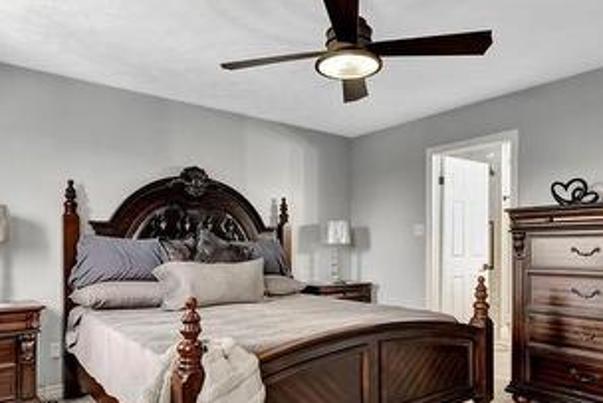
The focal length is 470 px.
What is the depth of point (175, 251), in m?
3.537
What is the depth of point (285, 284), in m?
3.726
